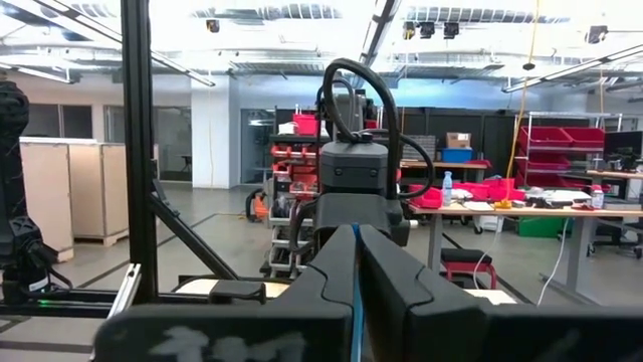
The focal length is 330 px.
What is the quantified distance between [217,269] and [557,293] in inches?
119.09

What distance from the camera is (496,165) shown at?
4409mm

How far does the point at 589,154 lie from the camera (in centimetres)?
383.1

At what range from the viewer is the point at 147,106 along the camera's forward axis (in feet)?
1.792

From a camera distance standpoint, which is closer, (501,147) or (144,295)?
(144,295)

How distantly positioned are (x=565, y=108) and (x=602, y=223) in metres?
2.120

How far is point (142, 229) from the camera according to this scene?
565 mm

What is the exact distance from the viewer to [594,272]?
9.985ft

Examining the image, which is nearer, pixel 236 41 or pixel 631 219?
pixel 631 219

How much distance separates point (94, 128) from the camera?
4.779 metres

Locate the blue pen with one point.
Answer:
(358,320)

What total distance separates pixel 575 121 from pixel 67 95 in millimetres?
7443

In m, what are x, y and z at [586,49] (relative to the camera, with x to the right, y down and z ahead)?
(3.611, -1.819, 4.396)

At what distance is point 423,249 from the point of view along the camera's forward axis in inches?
129.62

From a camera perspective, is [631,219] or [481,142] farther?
[481,142]

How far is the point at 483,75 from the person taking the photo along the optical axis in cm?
484.1

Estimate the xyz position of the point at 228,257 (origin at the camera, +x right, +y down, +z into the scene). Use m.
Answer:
(-0.848, 0.677, 2.905)

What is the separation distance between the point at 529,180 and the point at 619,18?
82.72 inches
